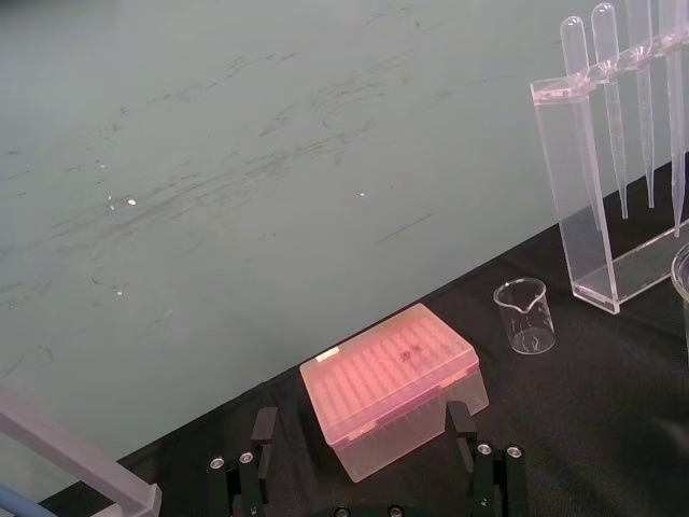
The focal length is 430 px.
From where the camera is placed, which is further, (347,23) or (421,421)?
(347,23)

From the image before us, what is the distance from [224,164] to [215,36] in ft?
0.533

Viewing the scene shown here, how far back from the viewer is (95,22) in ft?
1.659

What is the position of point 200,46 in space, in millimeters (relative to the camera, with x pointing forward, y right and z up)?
(544, -189, 272)

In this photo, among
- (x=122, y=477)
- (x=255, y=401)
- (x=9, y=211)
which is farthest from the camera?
(x=9, y=211)

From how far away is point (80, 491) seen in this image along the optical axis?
43.0 cm

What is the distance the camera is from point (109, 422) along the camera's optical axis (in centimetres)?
66.2

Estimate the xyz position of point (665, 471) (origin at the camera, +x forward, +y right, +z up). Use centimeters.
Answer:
(21.9, 16.4, -11.0)

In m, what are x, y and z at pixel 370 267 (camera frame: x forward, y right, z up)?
(0.712, 0.038, -0.015)

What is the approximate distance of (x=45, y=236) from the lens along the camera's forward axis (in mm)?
555

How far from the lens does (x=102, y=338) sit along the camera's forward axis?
61.8 centimetres

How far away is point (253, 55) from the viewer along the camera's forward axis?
565 mm

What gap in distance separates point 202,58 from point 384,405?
492 mm

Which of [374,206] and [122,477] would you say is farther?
[374,206]

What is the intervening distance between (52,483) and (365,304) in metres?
0.570

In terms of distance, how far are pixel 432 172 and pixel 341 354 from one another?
1.393ft

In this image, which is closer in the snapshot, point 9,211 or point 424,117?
point 9,211

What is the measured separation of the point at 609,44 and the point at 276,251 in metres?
0.486

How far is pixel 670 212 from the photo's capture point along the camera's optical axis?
415mm

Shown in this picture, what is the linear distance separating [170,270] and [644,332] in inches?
22.20

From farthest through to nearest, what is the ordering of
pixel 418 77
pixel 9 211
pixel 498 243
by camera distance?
pixel 498 243, pixel 418 77, pixel 9 211

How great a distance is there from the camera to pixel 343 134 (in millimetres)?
633

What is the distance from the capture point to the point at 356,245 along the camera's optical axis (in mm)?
692
